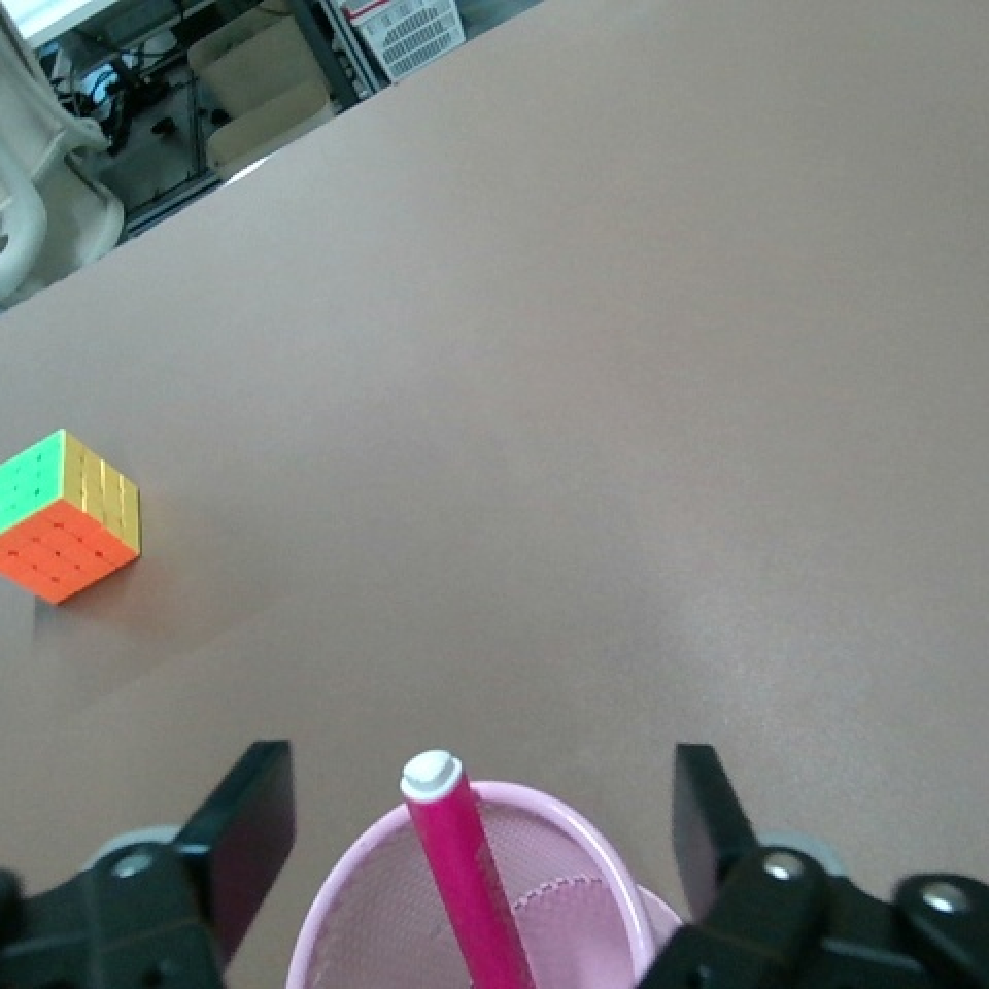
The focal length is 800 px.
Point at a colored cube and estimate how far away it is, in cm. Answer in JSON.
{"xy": [54, 516], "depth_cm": 41.4}
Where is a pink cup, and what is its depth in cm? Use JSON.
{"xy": [380, 919], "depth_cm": 21.5}
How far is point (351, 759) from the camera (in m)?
0.331
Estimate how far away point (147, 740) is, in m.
0.375
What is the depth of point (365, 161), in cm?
63.0
